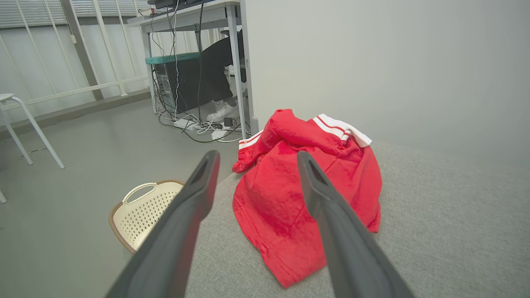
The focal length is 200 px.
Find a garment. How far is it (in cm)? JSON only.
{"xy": [286, 194], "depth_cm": 25.4}
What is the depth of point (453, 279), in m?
0.184
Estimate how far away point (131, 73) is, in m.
2.463
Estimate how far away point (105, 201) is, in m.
0.998
